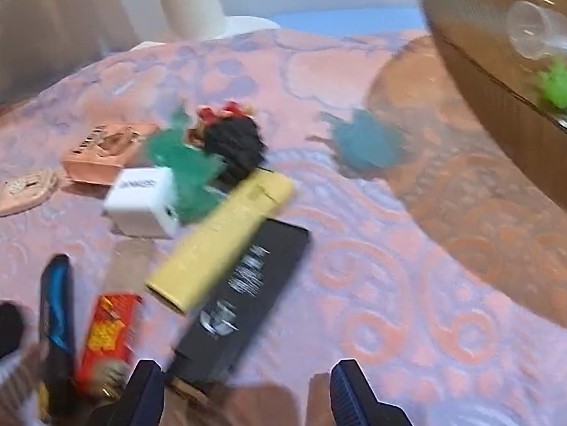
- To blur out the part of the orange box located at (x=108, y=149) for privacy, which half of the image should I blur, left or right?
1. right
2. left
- 2
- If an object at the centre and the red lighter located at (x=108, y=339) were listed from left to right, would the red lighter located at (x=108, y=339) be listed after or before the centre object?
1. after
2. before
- 2
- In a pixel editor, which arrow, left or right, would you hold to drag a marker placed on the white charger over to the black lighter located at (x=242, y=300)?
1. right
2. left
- 1
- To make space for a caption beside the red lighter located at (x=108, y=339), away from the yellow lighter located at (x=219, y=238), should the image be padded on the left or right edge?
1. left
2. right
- 1
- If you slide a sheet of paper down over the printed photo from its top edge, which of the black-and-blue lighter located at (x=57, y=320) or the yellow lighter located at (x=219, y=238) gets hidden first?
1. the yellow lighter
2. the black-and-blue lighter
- 1
